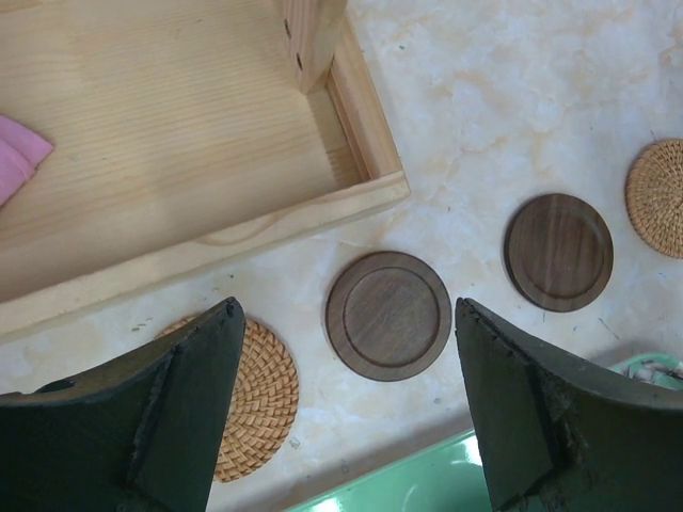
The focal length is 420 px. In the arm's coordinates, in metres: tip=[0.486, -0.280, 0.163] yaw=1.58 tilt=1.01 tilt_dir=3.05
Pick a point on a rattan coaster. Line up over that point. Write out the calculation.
Rattan coaster: at (655, 176)
Spot straight below the gripper: (320, 310)
Gap right in the picture: about 0.267 m
Gap up in the picture: about 0.107 m
Picture right, in the arm's axes = (cos(yaw), sin(yaw)) = (cos(1.58), sin(1.58)) = (-0.009, 1.000)
Picture up, in the arm's axes = (-sin(yaw), cos(yaw)) = (-1.000, -0.009)
Move = gap right * picture right + gap up * picture up = 0.267 * (-0.009, 1.000) + 0.107 * (-1.000, -0.009) = (-0.109, 0.266) m
Target = tip + move = (0.486, -0.280) + (-0.109, 0.266) = (0.377, -0.014) m
Length of the move = sqrt((-0.109)^2 + 0.266^2) = 0.287 m
Already lined up (within 0.02 m)? 0.287 >= 0.02, so no
